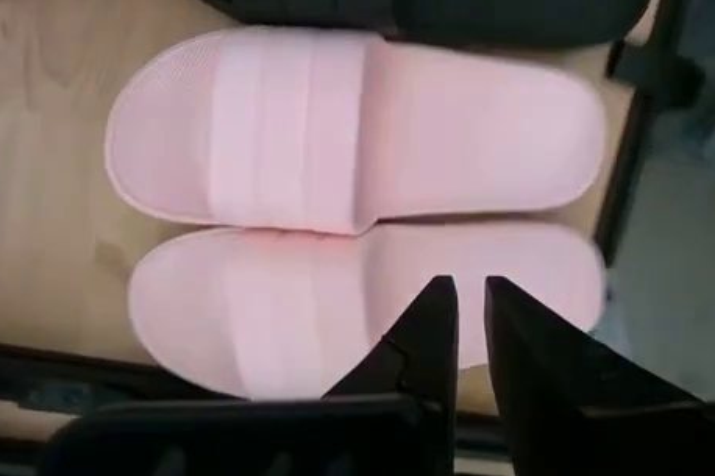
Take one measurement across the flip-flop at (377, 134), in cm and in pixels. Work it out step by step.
True span ≈ 25.4 cm
Edges: (111, 117), (603, 150)
Span in pixels = √((603 − 111)² + (150 − 117)²) = 493 px
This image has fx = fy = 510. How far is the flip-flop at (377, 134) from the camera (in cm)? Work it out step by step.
Depth = focal length × true span ÷ span in pixels = 510 × 25.4 ÷ 493 = 26.3 cm
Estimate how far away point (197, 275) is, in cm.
25.9
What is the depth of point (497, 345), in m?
0.09
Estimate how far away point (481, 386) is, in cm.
29.3
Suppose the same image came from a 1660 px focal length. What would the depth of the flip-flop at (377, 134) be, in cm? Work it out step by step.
Depth = focal length × true span ÷ span in pixels = 1660 × 25.4 ÷ 493 = 85.5 cm
